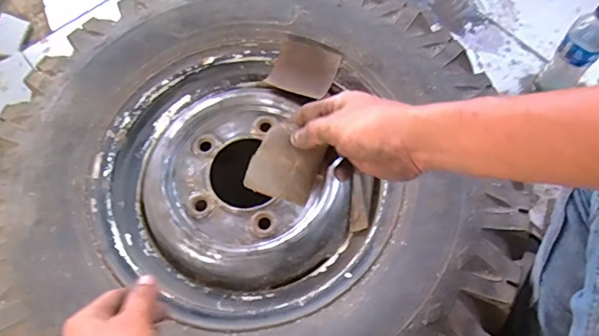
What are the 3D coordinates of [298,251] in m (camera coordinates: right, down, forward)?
(-0.002, 0.113, 0.622)

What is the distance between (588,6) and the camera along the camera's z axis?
3.149 feet

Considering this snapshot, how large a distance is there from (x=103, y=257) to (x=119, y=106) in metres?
0.235

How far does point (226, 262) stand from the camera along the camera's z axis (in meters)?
0.616

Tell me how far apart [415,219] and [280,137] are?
25.1 centimetres

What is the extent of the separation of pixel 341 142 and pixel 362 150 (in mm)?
20

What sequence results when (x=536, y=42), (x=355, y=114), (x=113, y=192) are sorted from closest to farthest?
1. (x=355, y=114)
2. (x=113, y=192)
3. (x=536, y=42)

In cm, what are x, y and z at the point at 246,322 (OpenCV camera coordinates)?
(-6.6, 19.1, 57.3)

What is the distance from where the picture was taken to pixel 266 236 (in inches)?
25.46

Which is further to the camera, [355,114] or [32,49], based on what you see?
[32,49]

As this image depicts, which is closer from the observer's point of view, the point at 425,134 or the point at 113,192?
the point at 425,134

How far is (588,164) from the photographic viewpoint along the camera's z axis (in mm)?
329

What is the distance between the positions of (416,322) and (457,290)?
6.6 centimetres

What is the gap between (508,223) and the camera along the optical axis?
59.7cm

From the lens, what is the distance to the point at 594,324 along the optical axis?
1.340 ft

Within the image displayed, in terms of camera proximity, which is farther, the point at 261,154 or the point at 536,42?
the point at 536,42

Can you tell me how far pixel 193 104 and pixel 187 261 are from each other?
0.269 m

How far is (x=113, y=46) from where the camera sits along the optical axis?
2.358 ft

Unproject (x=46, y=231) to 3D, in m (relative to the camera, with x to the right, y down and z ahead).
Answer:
(-0.332, 0.084, 0.607)

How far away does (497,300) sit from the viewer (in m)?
0.558

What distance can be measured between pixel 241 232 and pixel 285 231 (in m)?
0.062

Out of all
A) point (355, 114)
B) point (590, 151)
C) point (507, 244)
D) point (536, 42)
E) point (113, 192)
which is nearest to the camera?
point (590, 151)

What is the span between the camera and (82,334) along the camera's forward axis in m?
0.350
